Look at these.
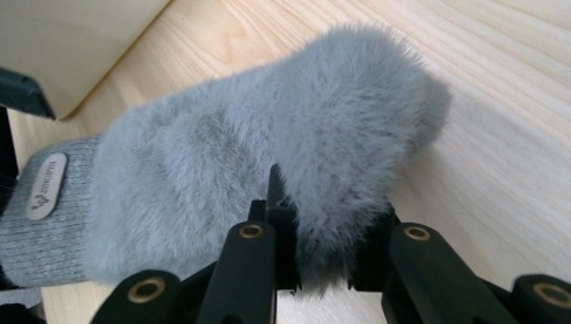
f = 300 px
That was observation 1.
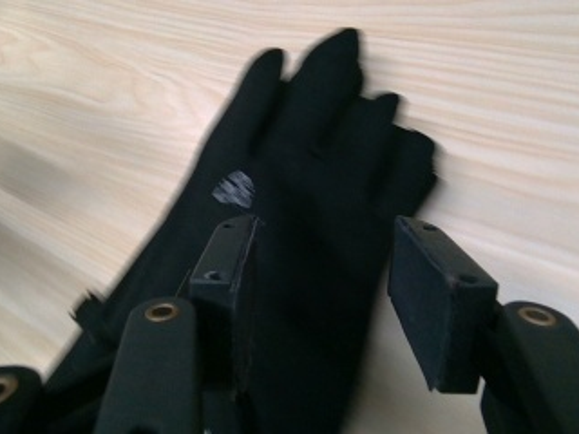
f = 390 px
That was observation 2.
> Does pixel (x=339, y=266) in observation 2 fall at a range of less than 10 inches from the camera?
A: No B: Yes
B
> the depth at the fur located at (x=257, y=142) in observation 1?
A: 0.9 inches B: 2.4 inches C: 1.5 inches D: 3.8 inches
D
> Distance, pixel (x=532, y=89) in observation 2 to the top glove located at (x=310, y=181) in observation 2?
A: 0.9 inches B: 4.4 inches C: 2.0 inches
B
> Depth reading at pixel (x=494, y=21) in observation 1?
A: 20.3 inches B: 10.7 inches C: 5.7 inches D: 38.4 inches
C
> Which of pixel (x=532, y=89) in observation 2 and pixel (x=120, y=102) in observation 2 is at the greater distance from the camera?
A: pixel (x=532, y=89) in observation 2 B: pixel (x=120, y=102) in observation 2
B
